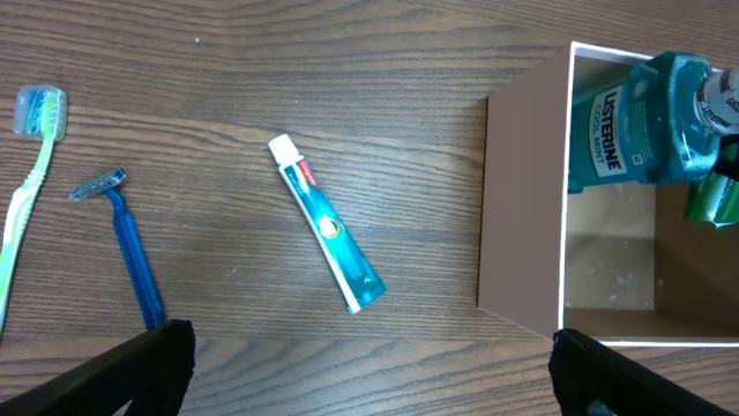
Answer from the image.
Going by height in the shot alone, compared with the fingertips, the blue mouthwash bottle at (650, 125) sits higher.
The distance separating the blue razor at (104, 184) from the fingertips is 9.7 in.
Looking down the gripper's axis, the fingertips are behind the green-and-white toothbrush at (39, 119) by 7.0 in.
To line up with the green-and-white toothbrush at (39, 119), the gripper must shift left.
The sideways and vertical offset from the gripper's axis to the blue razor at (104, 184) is 7.2 in to the left and 1.0 in down.
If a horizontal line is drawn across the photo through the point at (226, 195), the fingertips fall below it.
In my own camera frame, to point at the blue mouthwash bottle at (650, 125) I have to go up.
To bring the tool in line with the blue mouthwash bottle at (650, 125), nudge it right.
